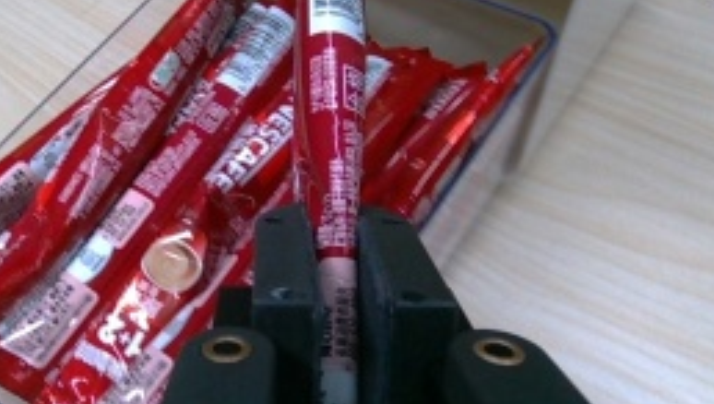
Ranking the spot at pixel (712, 150) and the spot at pixel (236, 250) by distance from the camera, which comes out farther? the spot at pixel (712, 150)
Which is the far one, the spot at pixel (563, 330) or the spot at pixel (444, 305)? the spot at pixel (563, 330)
Camera-to-spot at pixel (206, 109) range? No need to be exact. 18 centimeters
Can you tell how far the spot at pixel (280, 316) is from the camera? No need to be exact. 7 centimeters
Work out how far the spot at pixel (405, 208) is from the camera's viewpoint. No need to be exact. 15 centimeters
Give an estimate of the distance between the spot at pixel (280, 316) and the spot at pixel (405, 208). No need to be exact. 8 centimeters
